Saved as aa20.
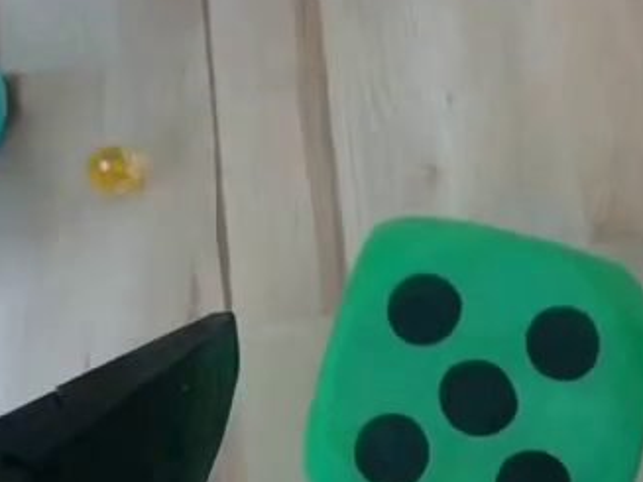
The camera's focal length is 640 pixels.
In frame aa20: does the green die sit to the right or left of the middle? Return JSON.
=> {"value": "right"}
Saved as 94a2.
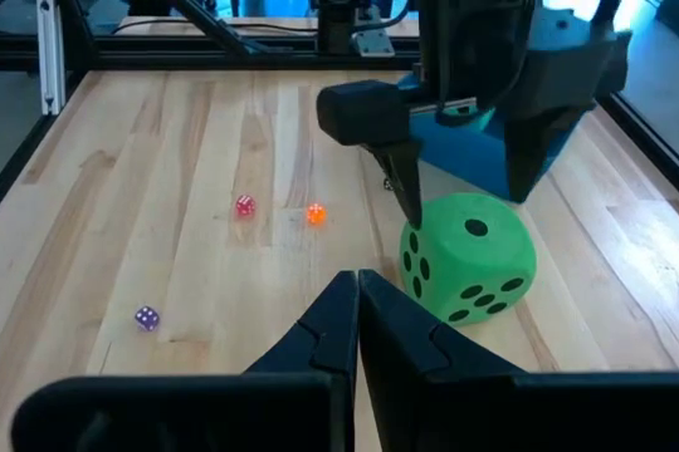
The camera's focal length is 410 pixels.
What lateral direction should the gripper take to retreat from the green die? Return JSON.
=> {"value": "left"}
